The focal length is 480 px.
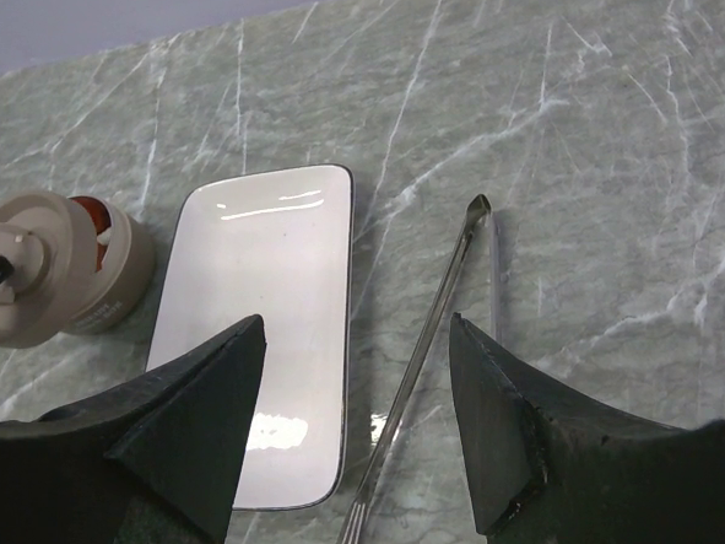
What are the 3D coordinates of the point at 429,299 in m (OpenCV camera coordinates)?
(0.049, 0.019, 0.349)

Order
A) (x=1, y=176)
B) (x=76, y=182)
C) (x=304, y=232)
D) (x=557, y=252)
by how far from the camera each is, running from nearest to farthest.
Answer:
(x=557, y=252), (x=304, y=232), (x=76, y=182), (x=1, y=176)

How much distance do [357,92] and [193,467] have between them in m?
0.420

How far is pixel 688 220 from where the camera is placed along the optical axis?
1.051ft

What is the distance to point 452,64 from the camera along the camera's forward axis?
439 millimetres

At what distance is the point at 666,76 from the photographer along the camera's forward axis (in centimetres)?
37.2

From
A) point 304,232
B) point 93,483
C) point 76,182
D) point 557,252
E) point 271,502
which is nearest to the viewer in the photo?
point 93,483

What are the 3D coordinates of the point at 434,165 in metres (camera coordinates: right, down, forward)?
(0.060, -0.088, 0.397)

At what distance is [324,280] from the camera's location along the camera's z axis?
361 mm

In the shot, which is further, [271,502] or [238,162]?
[238,162]

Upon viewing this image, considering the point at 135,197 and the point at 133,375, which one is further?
the point at 135,197

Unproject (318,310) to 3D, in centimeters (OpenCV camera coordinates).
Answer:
(-3.2, 2.8, 35.6)

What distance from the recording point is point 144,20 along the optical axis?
57.8 cm

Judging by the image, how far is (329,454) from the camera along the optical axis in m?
0.295

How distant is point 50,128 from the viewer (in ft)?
1.875

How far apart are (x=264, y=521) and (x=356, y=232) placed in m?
0.216

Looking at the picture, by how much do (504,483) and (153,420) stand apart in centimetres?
6.1

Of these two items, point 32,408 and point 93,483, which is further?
point 32,408

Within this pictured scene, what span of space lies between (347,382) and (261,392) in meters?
0.062

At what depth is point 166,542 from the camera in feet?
0.272

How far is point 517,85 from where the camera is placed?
40.8cm

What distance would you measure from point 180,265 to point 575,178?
314 millimetres

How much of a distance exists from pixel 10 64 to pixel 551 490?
0.836m
